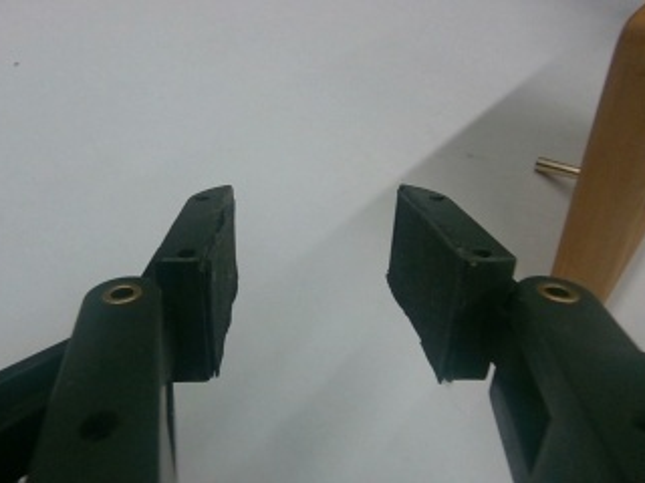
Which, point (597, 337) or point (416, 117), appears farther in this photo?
point (416, 117)

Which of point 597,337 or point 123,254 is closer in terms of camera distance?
point 597,337

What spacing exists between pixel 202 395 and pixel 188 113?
0.15 metres

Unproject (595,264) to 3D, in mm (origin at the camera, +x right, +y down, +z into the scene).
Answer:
(102, 9, 171)

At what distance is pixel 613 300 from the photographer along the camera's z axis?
0.22 metres

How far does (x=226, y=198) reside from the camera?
0.10 metres

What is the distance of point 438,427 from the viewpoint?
0.543 ft

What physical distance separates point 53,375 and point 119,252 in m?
0.12

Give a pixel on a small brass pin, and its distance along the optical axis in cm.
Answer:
(557, 168), 26.8 cm

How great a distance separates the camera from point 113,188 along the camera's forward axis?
19.6cm

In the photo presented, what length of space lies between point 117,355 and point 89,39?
27.0 centimetres

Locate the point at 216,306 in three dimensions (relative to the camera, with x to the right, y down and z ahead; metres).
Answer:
(-0.021, 0.013, 0.084)

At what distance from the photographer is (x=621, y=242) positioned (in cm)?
16.6

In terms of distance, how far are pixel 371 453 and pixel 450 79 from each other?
0.831 ft

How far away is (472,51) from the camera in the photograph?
1.117ft

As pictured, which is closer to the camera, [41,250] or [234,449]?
[234,449]

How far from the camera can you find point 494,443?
0.17 m

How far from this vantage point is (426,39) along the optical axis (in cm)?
33.8
